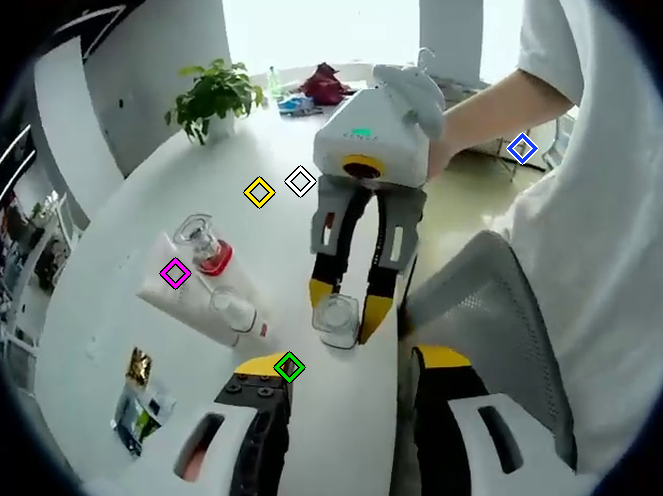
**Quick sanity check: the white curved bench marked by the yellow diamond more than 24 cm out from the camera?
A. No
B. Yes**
B.

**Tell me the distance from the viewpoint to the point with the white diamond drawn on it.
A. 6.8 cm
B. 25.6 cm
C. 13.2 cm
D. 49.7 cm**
D.

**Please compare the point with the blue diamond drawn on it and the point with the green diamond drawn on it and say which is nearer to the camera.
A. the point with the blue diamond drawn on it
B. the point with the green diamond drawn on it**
B.

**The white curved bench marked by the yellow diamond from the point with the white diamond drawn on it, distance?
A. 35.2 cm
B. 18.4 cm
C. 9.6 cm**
C.

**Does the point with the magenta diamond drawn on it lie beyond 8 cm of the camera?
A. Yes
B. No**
A.

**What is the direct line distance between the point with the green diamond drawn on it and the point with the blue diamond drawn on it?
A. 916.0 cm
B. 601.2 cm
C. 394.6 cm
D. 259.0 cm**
D.

